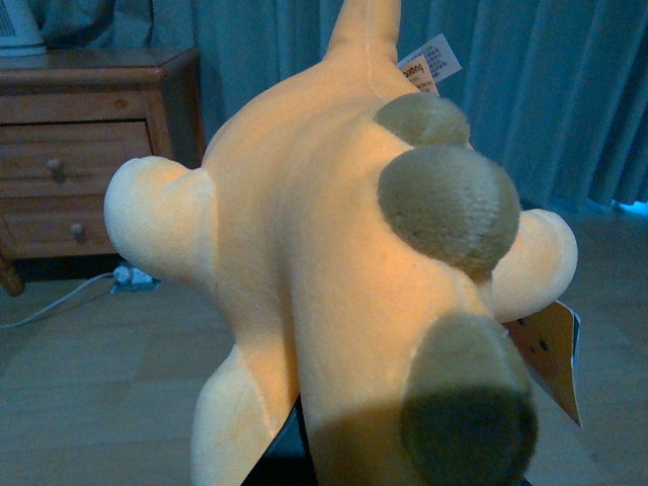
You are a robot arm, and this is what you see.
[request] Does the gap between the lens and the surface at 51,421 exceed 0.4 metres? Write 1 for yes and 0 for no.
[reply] 1
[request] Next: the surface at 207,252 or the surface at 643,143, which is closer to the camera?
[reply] The surface at 207,252.
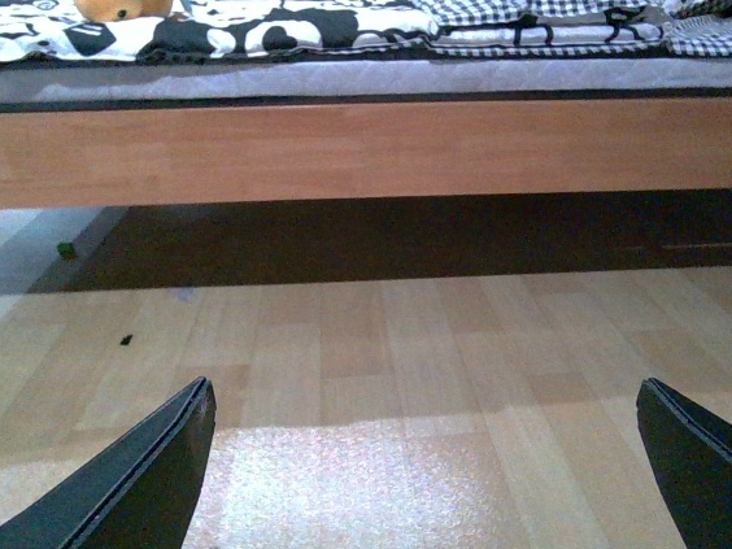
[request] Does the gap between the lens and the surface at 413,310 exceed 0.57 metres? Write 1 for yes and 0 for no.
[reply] 1
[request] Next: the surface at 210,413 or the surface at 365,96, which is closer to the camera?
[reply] The surface at 210,413.
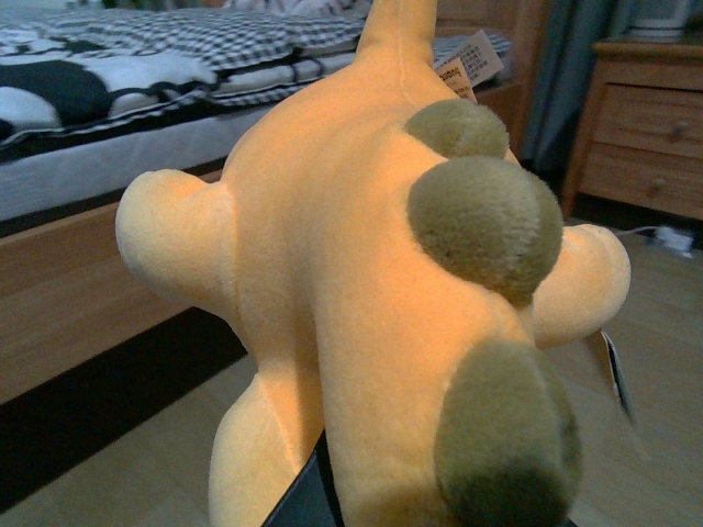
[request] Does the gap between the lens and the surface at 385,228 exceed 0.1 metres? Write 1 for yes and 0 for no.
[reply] 0
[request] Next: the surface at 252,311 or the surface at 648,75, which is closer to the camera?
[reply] The surface at 252,311.
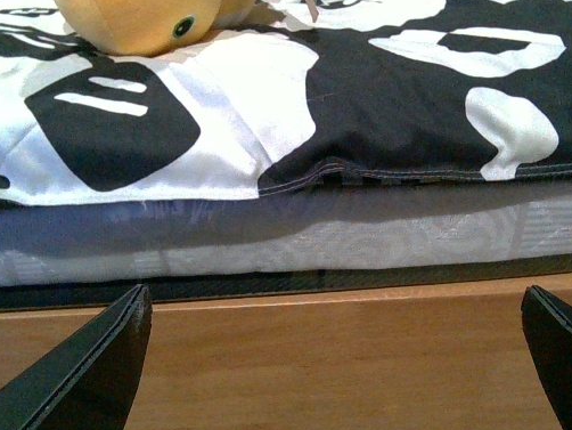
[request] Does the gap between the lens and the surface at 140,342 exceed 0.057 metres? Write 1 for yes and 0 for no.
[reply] 1
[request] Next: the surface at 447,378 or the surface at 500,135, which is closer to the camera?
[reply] The surface at 500,135.
